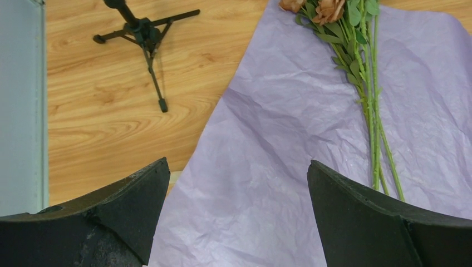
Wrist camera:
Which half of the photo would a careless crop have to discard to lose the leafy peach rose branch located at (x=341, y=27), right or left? right
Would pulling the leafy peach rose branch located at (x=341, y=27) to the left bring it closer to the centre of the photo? yes
